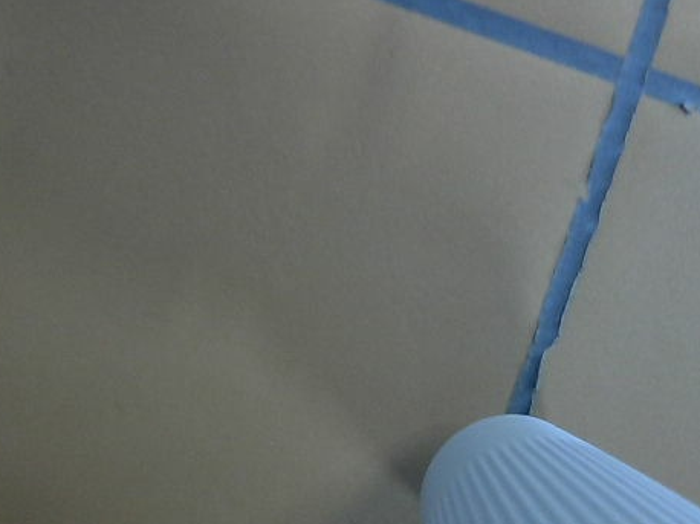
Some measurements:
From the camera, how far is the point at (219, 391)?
0.25 m
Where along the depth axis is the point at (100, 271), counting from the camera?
0.24 m
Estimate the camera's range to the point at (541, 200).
0.25 m
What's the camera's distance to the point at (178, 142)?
0.24 m
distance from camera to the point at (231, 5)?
0.24 m
